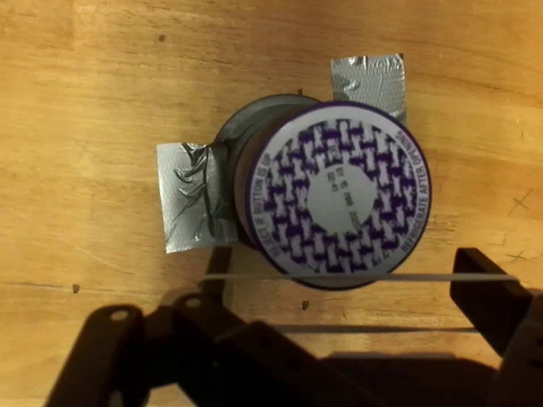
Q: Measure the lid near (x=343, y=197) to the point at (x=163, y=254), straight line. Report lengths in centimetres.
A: 17.2cm
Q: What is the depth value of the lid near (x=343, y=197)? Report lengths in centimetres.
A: 14.0cm
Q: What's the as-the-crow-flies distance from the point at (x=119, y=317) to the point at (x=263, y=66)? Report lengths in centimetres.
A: 20.3cm
